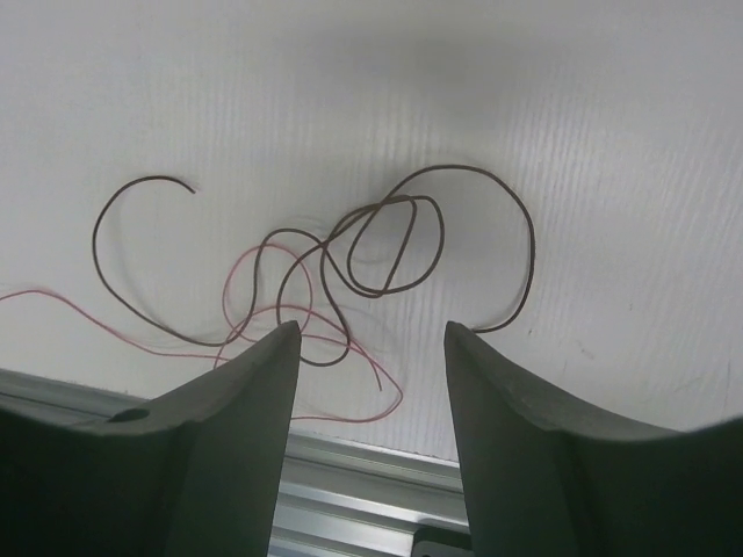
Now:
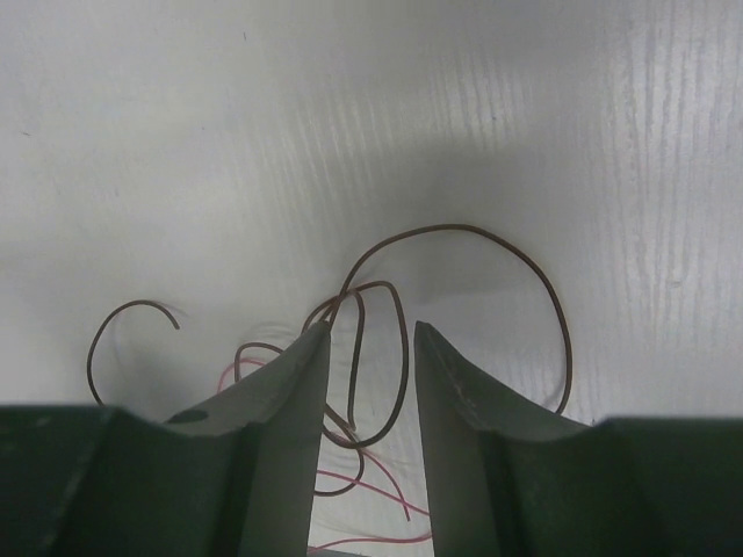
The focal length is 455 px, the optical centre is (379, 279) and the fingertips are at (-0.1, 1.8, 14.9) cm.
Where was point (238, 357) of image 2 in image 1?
[265, 242]
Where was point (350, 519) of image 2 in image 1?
[315, 398]
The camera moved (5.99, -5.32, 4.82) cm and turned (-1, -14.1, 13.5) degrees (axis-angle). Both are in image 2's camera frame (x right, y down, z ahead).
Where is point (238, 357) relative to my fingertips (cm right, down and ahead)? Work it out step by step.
Match in image 1: (265, 242)
Lens distortion: small
With the camera's turn undone = (265, 242) rotated by (1, 14.1, -13.5) degrees = (372, 249)
Shift in x = 372 - 238 = 134 px
Pixels from centre = 372 - 379 = -7 px
Depth = (focal length · move right - pixels from centre · move ahead) / shift = (455 · 5.99 - (-7) · 4.82) / 134 = (2725.45 - (-33.74)) / 134 = 2759.19 / 134 = 20.6 cm
Right of the camera = (x - centre x) · depth / focal length = (238 - 379) · 20.6 / 455 = -6.4 cm
Down from the camera = (y - centre y) · depth / focal length = (357 - 279) · 20.6 / 455 = 3.5 cm
From the fingertips = (right, down, depth) - fingertips = (-6.4, 3.5, 20.6) - (-0.1, 1.8, 14.9) = (-6.3, 1.7, 5.7) cm
Between the fingers? no
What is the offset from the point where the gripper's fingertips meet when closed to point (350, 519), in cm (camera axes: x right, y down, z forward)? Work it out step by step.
Match in image 1: (315, 398)
Lens distortion: small
With the camera's turn undone = (315, 398) rotated by (1, 14.1, -13.5) degrees = (455, 388)
Shift in y = 388 - 519 = -131 px
Pixels from centre = 388 - 279 = 109 px
Depth = (focal length · move down - pixels from centre · move ahead) / shift = (455 · (-5.32) - 109 · 4.82) / (-131) = (-2420.6 - 525.38) / (-131) = -2945.98 / (-131) = 22.5 cm
Right of the camera ≈ -1.5 cm
Down from the camera ≈ 12.1 cm
From the fingertips = (right, down, depth) - fingertips = (-1.5, 12.1, 22.5) - (-0.1, 1.8, 14.9) = (-1.4, 10.3, 7.6) cm
Between the fingers? no
